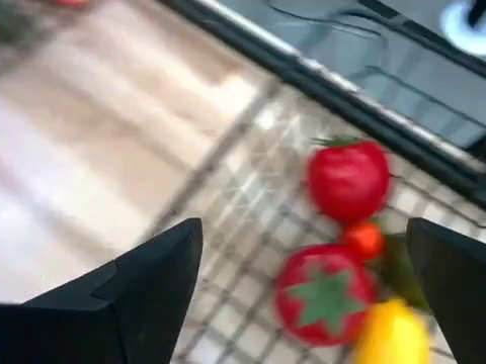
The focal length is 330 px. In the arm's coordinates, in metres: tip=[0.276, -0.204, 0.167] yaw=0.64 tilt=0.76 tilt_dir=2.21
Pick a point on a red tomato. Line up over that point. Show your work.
Red tomato: pixel (325, 289)
Spot straight below the gripper: (296, 275)
Error right in the image: about 0.018 m
Error up in the image: about -0.010 m
Image right, in the arm's axes = (cos(yaw), sin(yaw)) = (cos(0.64), sin(0.64)) = (0.802, 0.597)
Image up, in the arm's axes = (-sin(yaw), cos(yaw)) = (-0.597, 0.802)
Move = error right * image right + error up * image up = 0.018 * (0.802, 0.597) + (-0.010) * (-0.597, 0.802) = (0.020, 0.003) m
Goal = tip + move = (0.276, -0.204) + (0.020, 0.003) = (0.296, -0.201) m
Length of the move = sqrt(0.020^2 + 0.003^2) = 0.02022 m
Lined up to begin with (within 0.02 m)? 0.02022 >= 0.02, so no
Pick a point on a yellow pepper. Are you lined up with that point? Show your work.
Yellow pepper: pixel (395, 337)
Spot straight below the gripper: (296, 275)
Error right in the image: about 0.064 m
Error up in the image: about -0.038 m
Image right, in the arm's axes = (cos(yaw), sin(yaw)) = (cos(0.64), sin(0.64)) = (0.802, 0.597)
Image up, in the arm's axes = (-sin(yaw), cos(yaw)) = (-0.597, 0.802)
Move = error right * image right + error up * image up = 0.064 * (0.802, 0.597) + (-0.038) * (-0.597, 0.802) = (0.074, 0.008) m
Goal = tip + move = (0.276, -0.204) + (0.074, 0.008) = (0.350, -0.196) m
Length of the move = sqrt(0.074^2 + 0.008^2) = 0.074 m
Lined up (within 0.02 m)? 0.074 >= 0.02, so no
